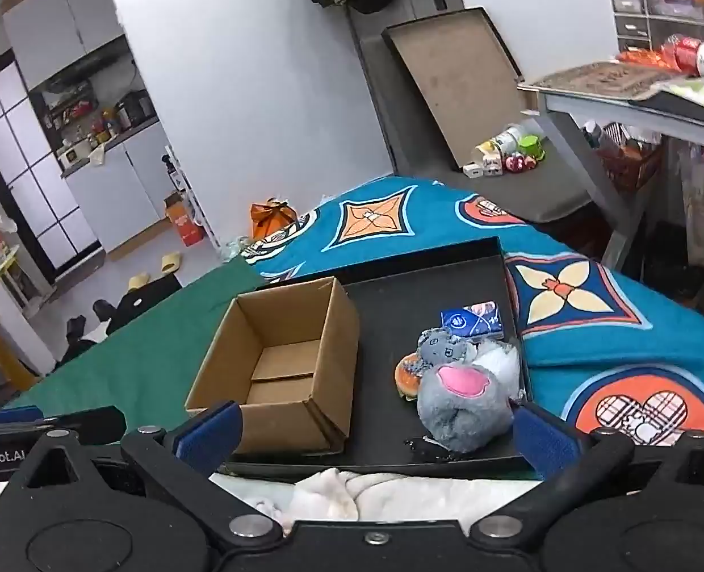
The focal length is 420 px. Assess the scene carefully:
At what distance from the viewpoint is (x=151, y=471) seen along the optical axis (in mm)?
67

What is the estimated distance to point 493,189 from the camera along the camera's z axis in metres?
0.845

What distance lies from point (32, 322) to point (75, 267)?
2.055 feet

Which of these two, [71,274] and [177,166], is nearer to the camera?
[177,166]

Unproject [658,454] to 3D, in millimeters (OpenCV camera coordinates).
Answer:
(64, 35, 66)

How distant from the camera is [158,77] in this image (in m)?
1.474

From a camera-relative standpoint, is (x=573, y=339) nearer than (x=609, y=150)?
Yes

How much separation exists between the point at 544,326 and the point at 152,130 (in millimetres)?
2733

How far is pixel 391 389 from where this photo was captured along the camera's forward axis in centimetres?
47.4

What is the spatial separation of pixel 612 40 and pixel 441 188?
545 mm

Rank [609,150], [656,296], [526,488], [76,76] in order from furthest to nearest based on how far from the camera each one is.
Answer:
[76,76], [609,150], [656,296], [526,488]

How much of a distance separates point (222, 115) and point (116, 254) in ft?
5.337

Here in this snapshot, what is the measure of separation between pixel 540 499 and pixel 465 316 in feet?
1.471

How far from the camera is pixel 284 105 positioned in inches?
67.51

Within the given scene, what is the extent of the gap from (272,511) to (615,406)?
1.174ft

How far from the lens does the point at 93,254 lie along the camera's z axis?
2.973m

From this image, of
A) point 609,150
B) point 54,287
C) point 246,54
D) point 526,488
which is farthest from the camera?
point 54,287

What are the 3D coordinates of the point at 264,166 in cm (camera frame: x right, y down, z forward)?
(-39.2, -53.5, 181.6)

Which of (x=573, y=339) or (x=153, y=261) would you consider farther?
(x=153, y=261)

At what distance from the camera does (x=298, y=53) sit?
162.1cm

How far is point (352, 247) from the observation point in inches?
30.50

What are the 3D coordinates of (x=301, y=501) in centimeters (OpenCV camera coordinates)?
(-5.1, 20.3, 36.2)

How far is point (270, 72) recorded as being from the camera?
1.626 meters
